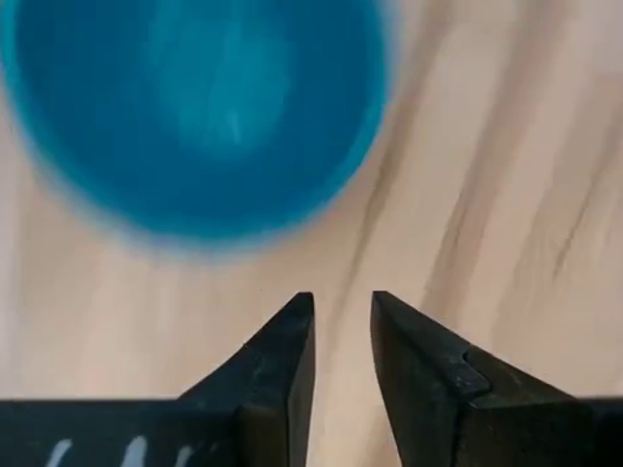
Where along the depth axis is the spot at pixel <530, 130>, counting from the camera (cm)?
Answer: 23.1 cm.
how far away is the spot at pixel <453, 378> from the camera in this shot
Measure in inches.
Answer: 2.4 in.
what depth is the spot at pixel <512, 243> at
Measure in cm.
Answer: 24.2 cm.
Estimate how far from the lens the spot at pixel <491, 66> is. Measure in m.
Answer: 0.225 m.
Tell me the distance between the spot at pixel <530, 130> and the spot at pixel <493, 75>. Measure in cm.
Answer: 3.6 cm.
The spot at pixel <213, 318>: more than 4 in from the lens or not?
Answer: Yes.
